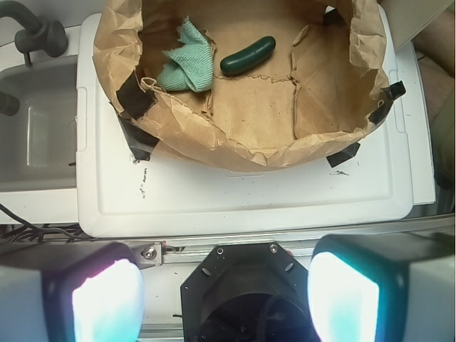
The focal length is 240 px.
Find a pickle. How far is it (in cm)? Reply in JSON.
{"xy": [248, 55], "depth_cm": 27.0}
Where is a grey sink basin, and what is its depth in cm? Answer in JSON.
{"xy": [35, 135], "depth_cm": 30.1}
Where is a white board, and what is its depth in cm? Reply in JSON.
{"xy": [249, 192], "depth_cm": 28.1}
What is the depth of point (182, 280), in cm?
27.9
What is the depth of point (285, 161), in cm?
16.1
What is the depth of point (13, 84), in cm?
30.4
